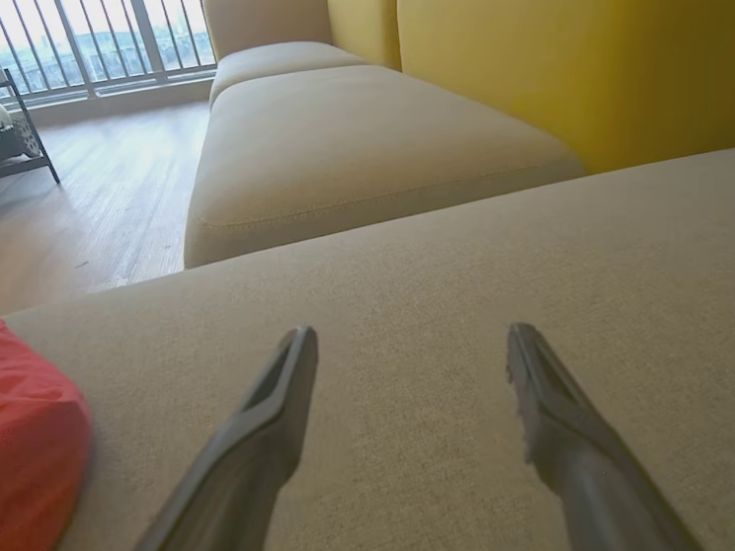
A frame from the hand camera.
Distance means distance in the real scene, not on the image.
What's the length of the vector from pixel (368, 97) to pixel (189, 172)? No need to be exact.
Approximately 1.29 metres
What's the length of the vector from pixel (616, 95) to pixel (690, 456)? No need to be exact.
Approximately 0.60 metres
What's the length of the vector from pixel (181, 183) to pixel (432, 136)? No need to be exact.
Approximately 1.52 metres
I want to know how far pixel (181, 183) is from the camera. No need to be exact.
Approximately 1.98 metres
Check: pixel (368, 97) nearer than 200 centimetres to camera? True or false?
True
